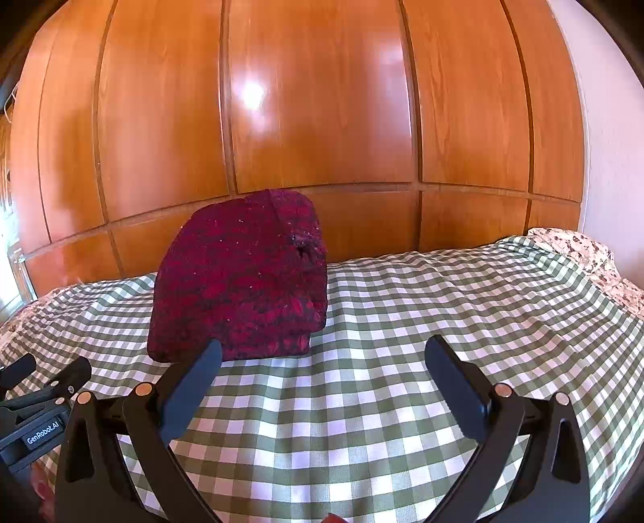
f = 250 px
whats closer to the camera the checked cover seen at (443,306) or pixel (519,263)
The checked cover seen at (443,306).
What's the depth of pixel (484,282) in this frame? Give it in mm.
364mm.
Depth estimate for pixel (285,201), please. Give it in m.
0.418m.
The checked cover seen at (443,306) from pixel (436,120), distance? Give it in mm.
426mm.
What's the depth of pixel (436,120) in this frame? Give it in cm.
44.8cm.
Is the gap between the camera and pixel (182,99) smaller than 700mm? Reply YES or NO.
YES.
